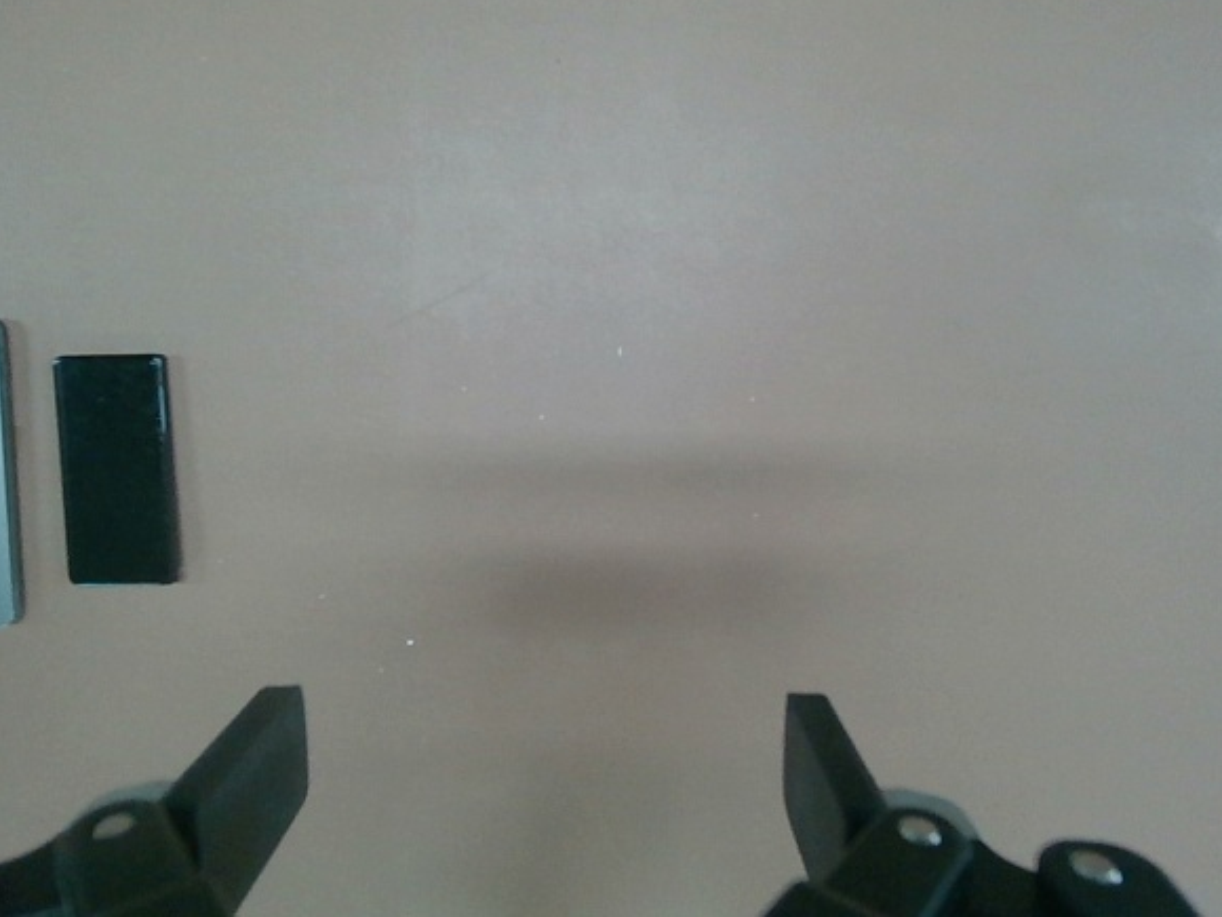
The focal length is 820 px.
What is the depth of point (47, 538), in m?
0.56
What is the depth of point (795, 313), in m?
0.55
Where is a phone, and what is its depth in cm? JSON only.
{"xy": [119, 464], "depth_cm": 54.5}
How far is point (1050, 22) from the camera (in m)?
0.53
